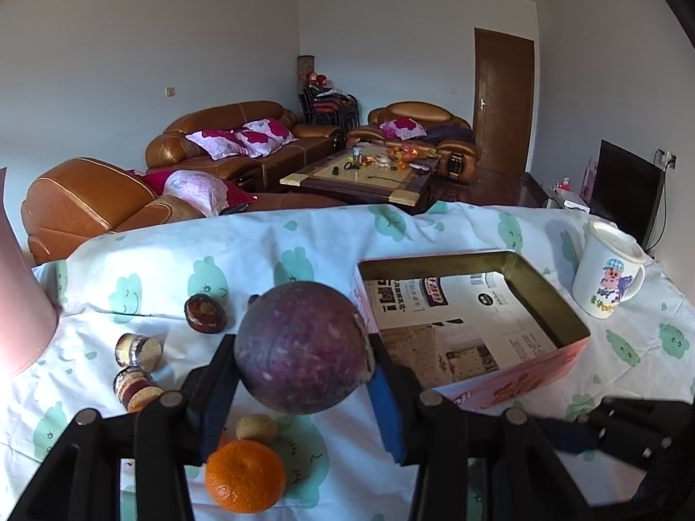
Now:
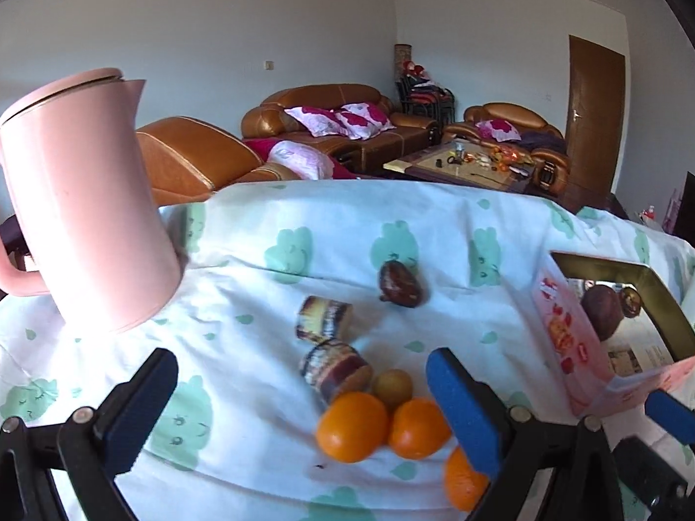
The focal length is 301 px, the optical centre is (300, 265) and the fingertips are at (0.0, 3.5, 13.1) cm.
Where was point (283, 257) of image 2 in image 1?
[121, 301]
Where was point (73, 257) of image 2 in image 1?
out of view
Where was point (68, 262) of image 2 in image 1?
out of view
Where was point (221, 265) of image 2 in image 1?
[81, 312]
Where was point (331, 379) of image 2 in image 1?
[125, 397]
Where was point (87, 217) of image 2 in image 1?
out of view
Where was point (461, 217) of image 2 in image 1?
[266, 243]
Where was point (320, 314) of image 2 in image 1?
[128, 347]
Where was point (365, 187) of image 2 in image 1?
[184, 229]
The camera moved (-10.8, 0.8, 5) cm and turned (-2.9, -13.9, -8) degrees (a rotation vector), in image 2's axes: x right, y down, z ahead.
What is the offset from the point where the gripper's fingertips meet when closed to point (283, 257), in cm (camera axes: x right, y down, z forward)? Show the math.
In image 1: (121, 301)
Lens distortion: too large to triangulate
Estimated depth ~ 27.7 cm
Right of the camera = (x - centre x) * depth / focal length = (283 - 300) * 27.7 / 301 = -1.6 cm
Down from the camera = (y - centre y) * depth / focal length = (257 - 265) * 27.7 / 301 = -0.7 cm
Offset = (right, down, depth) - fingertips = (-1.6, -0.7, 27.7) - (0.0, 3.5, 13.1) = (-1.6, -4.2, 14.6) cm
Between the fingers? no
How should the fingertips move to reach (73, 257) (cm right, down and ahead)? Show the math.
In image 1: out of view, so can't triangulate
Estimated depth ~ 19.0 cm
Right of the camera ~ -18.2 cm
Down from the camera ~ -0.6 cm
Offset = (right, down, depth) - fingertips = (-18.2, -0.6, 19.0) - (0.0, 3.5, 13.1) = (-18.2, -4.1, 5.9) cm
Between the fingers? no
